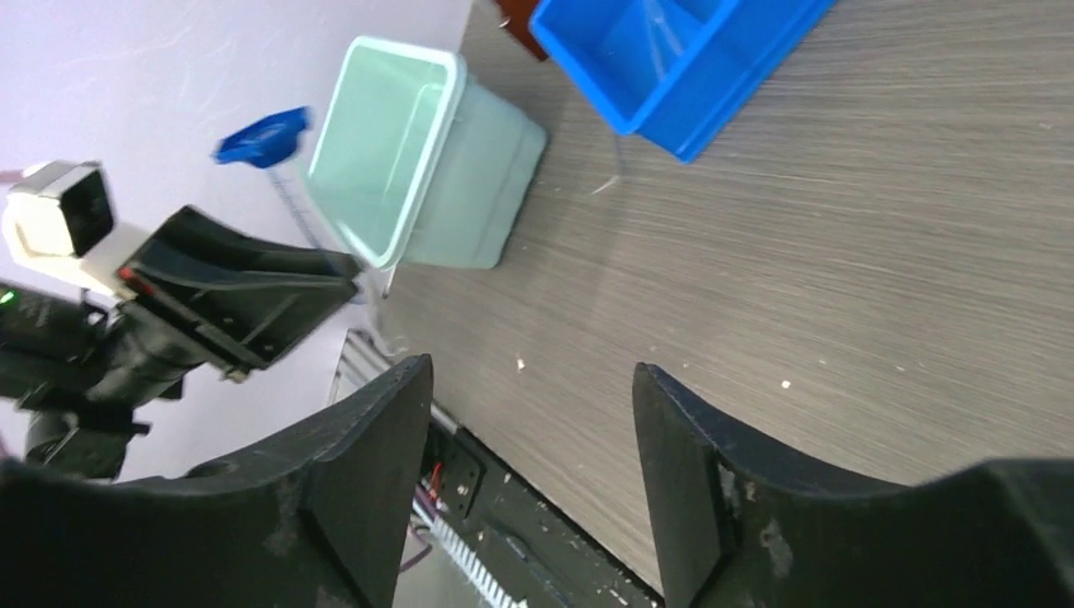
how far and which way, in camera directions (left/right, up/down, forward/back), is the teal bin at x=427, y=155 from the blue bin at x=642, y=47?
left: 200 mm, then down: 108 mm, then back: 19 mm
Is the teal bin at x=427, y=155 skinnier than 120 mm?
no
